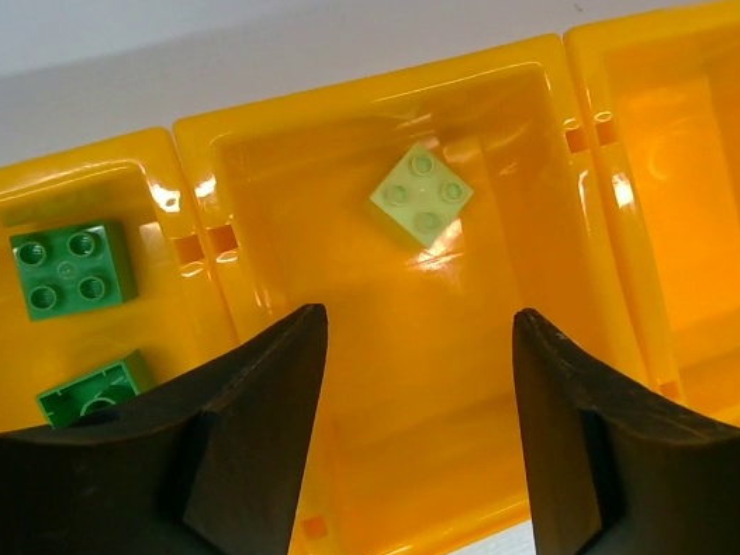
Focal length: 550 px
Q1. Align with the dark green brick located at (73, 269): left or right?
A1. Left, I think.

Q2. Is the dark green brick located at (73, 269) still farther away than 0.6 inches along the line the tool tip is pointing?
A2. Yes.

